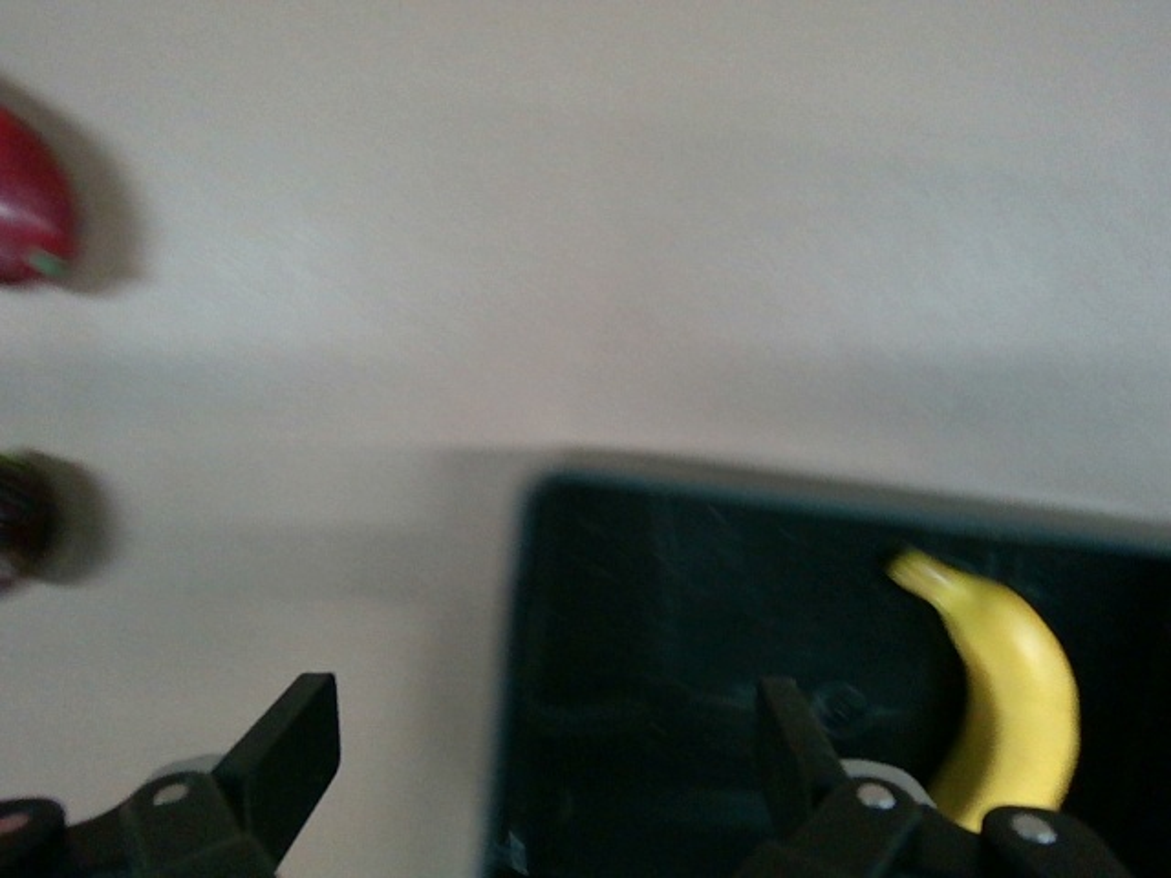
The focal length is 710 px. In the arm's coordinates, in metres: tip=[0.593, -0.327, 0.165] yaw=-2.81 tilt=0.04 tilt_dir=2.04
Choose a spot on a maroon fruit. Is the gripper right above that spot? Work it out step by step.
Maroon fruit: pixel (19, 520)
Where the gripper would land: (567, 535)
Gap right in the picture ≈ -0.227 m
Gap up in the picture ≈ 0.021 m
Picture right, in the arm's axes = (cos(yaw), sin(yaw)) = (cos(-2.81), sin(-2.81)) = (-0.946, -0.326)
Picture up, in the arm's axes = (-sin(yaw), cos(yaw)) = (0.326, -0.946)
Move = gap right × picture right + gap up × picture up = -0.227 × (-0.946, -0.326) + 0.021 × (0.326, -0.946) = (0.222, 0.054) m
Goal = tip + move = (0.593, -0.327) + (0.222, 0.054) = (0.815, -0.273) m
Distance to move = √(0.222² + 0.054²) = 0.228 m
Lined up (within 0.02 m)? 0.228 ≥ 0.02, so no
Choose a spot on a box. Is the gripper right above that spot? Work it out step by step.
Box: pixel (696, 621)
Where the gripper would land: (567, 535)
Gap right in the picture ≈ 0.060 m
Gap up in the picture ≈ -0.043 m
Picture right, in the arm's axes = (cos(yaw), sin(yaw)) = (cos(-2.81), sin(-2.81)) = (-0.946, -0.326)
Picture up, in the arm's axes = (-sin(yaw), cos(yaw)) = (0.326, -0.946)
Move = gap right × picture right + gap up × picture up = 0.060 × (-0.946, -0.326) + (-0.043) × (0.326, -0.946) = (-0.071, 0.021) m
Goal = tip + move = (0.593, -0.327) + (-0.071, 0.021) = (0.522, -0.306) m
Distance to move = √((-0.071)² + 0.021²) = 0.074 m
Lined up (within 0.02 m)? 0.074 ≥ 0.02, so no
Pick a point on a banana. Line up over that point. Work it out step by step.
Banana: pixel (1012, 681)
Where the gripper would land: (567, 535)
Gap right in the picture ≈ 0.194 m
Gap up in the picture ≈ -0.061 m
Picture right, in the arm's axes = (cos(yaw), sin(yaw)) = (cos(-2.81), sin(-2.81)) = (-0.946, -0.326)
Picture up, in the arm's axes = (-sin(yaw), cos(yaw)) = (0.326, -0.946)
Move = gap right × picture right + gap up × picture up = 0.194 × (-0.946, -0.326) + (-0.061) × (0.326, -0.946) = (-0.203, -0.006) m
Goal = tip + move = (0.593, -0.327) + (-0.203, -0.006) = (0.390, -0.333) m
Distance to move = √((-0.203)² + (-0.006)²) = 0.203 m
Lined up to begin with (within 0.02 m)? 0.203 ≥ 0.02, so no
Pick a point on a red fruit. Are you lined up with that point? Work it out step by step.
Red fruit: pixel (30, 220)
Where the gripper would land: (567, 535)
Gap right in the picture ≈ -0.198 m
Gap up in the picture ≈ 0.139 m
Picture right, in the arm's axes = (cos(yaw), sin(yaw)) = (cos(-2.81), sin(-2.81)) = (-0.946, -0.326)
Picture up, in the arm's axes = (-sin(yaw), cos(yaw)) = (0.326, -0.946)
Move = gap right × picture right + gap up × picture up = -0.198 × (-0.946, -0.326) + 0.139 × (0.326, -0.946) = (0.233, -0.067) m
Goal = tip + move = (0.593, -0.327) + (0.233, -0.067) = (0.826, -0.394) m
Distance to move = √(0.233² + (-0.067)²) = 0.242 m
Lined up (within 0.02 m)? 0.242 ≥ 0.02, so no
